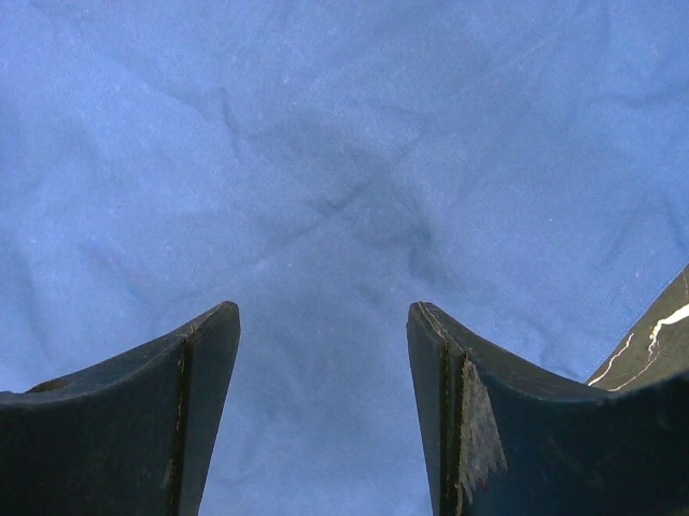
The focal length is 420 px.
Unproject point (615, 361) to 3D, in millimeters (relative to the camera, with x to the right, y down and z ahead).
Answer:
(144, 53, 223)

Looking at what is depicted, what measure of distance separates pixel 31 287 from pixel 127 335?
0.186 feet

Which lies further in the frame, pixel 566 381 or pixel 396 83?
pixel 396 83

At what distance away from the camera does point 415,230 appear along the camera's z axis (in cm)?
20.9

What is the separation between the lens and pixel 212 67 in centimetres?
20.0

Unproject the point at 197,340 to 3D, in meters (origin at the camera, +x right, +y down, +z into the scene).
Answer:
(-0.036, 0.019, 0.104)

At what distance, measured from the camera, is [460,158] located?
0.202 m

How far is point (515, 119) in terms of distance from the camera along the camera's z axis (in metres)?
0.198

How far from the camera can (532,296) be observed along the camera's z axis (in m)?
0.211

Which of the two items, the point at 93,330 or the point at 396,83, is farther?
the point at 93,330

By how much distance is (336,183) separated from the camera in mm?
207

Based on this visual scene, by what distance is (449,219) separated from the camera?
0.679ft

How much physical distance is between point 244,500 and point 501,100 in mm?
252

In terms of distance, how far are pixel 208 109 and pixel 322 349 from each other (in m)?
0.132

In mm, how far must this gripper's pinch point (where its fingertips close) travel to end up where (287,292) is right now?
70

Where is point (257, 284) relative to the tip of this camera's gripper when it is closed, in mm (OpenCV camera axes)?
(-37, -5, 67)

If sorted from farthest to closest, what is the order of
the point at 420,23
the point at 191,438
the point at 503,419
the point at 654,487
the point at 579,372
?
the point at 579,372
the point at 420,23
the point at 191,438
the point at 503,419
the point at 654,487

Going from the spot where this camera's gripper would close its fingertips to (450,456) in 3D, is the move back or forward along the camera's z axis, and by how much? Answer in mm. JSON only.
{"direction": "back", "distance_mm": 54}

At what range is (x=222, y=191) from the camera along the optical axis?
0.210 meters

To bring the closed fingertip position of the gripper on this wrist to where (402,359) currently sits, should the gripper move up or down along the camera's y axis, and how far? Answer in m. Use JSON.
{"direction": "down", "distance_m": 0.034}

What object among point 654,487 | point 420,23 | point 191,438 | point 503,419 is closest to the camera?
point 654,487

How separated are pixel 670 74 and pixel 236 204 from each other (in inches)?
8.32

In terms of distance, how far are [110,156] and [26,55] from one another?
0.061m

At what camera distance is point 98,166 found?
0.689 ft

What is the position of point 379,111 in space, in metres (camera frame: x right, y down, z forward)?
(0.016, -0.072, 0.200)

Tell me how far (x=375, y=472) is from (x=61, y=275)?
19.8 centimetres

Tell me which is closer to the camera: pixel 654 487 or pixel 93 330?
pixel 654 487
